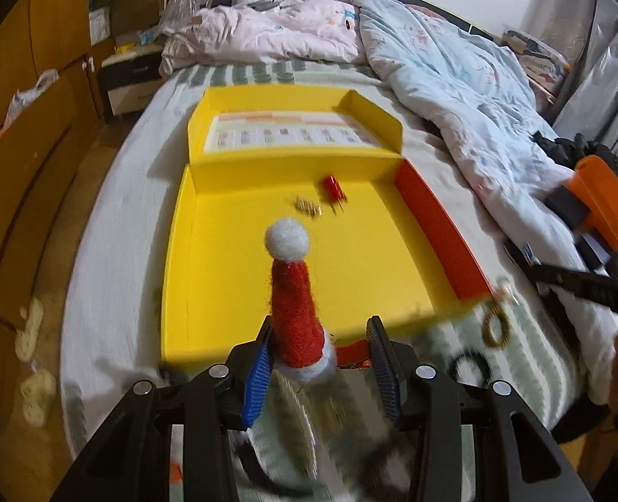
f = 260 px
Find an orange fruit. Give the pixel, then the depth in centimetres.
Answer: The camera can't see the orange fruit from here.
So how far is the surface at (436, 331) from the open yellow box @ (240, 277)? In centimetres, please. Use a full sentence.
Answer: Measured in 3D, the distance from the surface at (436, 331) to the open yellow box @ (240, 277) is 23.0 cm.
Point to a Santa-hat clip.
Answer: (296, 307)
